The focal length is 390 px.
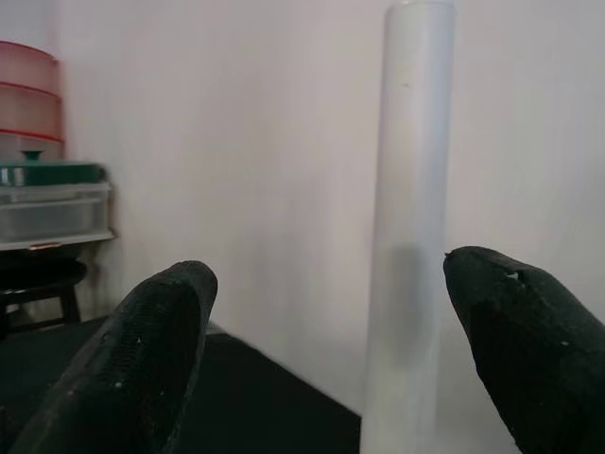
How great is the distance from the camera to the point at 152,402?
2.42 inches

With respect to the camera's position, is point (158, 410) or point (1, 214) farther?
point (1, 214)

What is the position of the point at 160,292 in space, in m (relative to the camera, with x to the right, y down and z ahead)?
(-0.029, 0.013, 0.075)

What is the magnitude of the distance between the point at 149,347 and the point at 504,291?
6.6cm

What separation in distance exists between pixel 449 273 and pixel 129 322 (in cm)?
7.3

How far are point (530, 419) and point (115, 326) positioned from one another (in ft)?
0.24

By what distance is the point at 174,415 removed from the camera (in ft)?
0.22

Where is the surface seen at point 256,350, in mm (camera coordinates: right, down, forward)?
(-91, 225, 707)

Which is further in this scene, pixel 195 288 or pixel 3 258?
pixel 3 258

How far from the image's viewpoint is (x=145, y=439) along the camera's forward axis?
5.9cm

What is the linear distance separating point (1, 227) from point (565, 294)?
1.05 m

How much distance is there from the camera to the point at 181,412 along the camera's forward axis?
0.07 m

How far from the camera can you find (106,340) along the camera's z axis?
6.4 centimetres

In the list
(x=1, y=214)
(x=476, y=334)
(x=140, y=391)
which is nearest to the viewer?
(x=140, y=391)

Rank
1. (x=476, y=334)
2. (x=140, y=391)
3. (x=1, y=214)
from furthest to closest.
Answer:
(x=1, y=214), (x=476, y=334), (x=140, y=391)

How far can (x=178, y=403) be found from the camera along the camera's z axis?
0.07 m

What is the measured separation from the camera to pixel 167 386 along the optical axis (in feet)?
0.22

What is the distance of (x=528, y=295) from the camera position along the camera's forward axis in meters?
0.07

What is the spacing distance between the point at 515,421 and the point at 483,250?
3.8 centimetres

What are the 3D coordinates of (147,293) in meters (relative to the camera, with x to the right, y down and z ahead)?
(-0.031, 0.013, 0.075)

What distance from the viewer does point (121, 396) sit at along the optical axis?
0.06 metres

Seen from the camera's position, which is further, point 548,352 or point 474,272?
point 474,272

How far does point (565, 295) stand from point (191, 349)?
7.2cm
